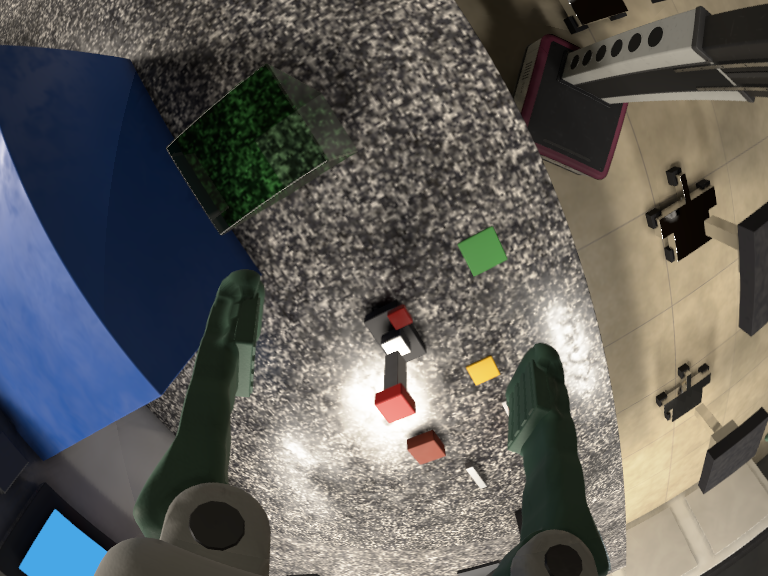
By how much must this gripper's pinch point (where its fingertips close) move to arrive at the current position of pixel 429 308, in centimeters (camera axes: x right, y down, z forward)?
(6.8, 1.3, 42.7)

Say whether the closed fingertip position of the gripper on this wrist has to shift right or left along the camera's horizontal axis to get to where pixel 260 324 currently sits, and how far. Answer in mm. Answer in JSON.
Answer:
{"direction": "left", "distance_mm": 50}

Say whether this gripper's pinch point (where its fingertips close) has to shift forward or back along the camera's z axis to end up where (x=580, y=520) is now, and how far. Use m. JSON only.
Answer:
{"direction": "back", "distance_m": 0.073}

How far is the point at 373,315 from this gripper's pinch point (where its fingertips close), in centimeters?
41.6

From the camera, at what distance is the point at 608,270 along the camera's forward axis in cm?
143.6

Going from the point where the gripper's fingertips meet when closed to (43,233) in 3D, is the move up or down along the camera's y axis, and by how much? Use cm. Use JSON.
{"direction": "up", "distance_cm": 6.8}

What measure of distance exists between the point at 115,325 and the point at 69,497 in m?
0.525

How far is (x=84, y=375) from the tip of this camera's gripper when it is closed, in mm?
356

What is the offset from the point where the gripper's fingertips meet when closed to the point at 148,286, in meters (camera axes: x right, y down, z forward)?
(-0.249, -0.021, 0.181)

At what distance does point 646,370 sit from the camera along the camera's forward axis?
1.669 metres

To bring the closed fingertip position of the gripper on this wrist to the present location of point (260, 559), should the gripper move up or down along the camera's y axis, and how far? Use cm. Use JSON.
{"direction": "down", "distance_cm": 2.2}

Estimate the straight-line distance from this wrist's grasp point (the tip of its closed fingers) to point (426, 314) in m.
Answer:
0.437

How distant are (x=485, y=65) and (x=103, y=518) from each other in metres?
1.029

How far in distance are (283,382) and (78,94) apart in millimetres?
581

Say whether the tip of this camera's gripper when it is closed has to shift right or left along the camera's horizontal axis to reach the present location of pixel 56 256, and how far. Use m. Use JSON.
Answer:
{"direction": "left", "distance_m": 0.293}

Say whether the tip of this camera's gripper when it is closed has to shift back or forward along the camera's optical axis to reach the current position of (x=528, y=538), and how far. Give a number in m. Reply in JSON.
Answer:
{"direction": "back", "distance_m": 0.074}

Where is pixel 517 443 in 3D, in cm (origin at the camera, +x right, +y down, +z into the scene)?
(4.4, 5.2, 10.5)

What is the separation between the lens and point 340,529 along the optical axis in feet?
2.831

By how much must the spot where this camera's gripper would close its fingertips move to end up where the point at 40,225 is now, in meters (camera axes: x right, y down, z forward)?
(-0.309, -0.075, 0.074)

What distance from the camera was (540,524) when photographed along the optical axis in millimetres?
66
